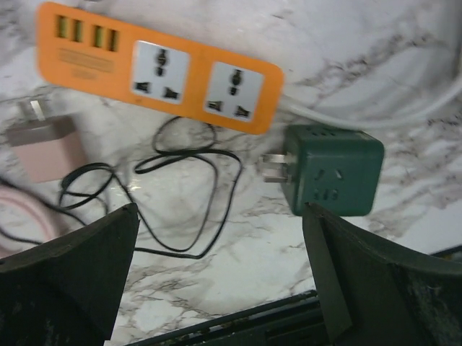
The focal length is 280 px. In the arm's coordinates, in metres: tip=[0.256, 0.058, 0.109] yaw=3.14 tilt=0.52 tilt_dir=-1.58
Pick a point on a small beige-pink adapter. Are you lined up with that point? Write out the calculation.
Small beige-pink adapter: at (44, 148)
Spot straight below the gripper: (226, 158)
Gap right in the image ~ -0.132 m
Gap up in the image ~ 0.020 m
Image right, in the arm's axes = (cos(yaw), sin(yaw)) = (cos(3.14), sin(3.14)) = (-1.000, 0.002)
Image up, in the arm's axes = (-sin(yaw), cos(yaw)) = (-0.002, -1.000)
Move = gap right * image right + gap up * image up = -0.132 * (-1.000, 0.002) + 0.020 * (-0.002, -1.000) = (0.132, -0.020) m
New position = tip + move = (0.256, 0.058) + (0.132, -0.020) = (0.388, 0.038) m
Length of the move = sqrt(0.132**2 + (-0.020)**2) = 0.134 m
Lined up (within 0.02 m)? 0.134 >= 0.02, so no
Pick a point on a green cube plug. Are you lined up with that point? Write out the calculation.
Green cube plug: at (332, 171)
Spot straight below the gripper: (226, 158)
Gap right in the image ~ 0.071 m
Gap up in the image ~ 0.006 m, ignoring height (the point only appears below the landing spot because of the viewpoint)
Image right, in the arm's axes = (cos(yaw), sin(yaw)) = (cos(3.14), sin(3.14)) = (-1.000, 0.002)
Image up, in the arm's axes = (-sin(yaw), cos(yaw)) = (-0.002, -1.000)
Move = gap right * image right + gap up * image up = 0.071 * (-1.000, 0.002) + 0.006 * (-0.002, -1.000) = (-0.071, -0.006) m
New position = tip + move = (0.256, 0.058) + (-0.071, -0.006) = (0.185, 0.052) m
Length of the move = sqrt((-0.071)**2 + (-0.006)**2) = 0.071 m
Lined up (within 0.02 m)? 0.071 >= 0.02, so no
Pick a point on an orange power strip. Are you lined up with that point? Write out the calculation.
Orange power strip: at (159, 68)
Spot straight below the gripper: (226, 158)
Gap right in the image ~ -0.040 m
Gap up in the image ~ 0.073 m
Image right, in the arm's axes = (cos(yaw), sin(yaw)) = (cos(3.14), sin(3.14)) = (-1.000, 0.002)
Image up, in the arm's axes = (-sin(yaw), cos(yaw)) = (-0.002, -1.000)
Move = gap right * image right + gap up * image up = -0.040 * (-1.000, 0.002) + 0.073 * (-0.002, -1.000) = (0.040, -0.073) m
New position = tip + move = (0.256, 0.058) + (0.040, -0.073) = (0.296, -0.015) m
Length of the move = sqrt(0.040**2 + (-0.073)**2) = 0.083 m
Lined up (within 0.02 m)? 0.083 >= 0.02, so no
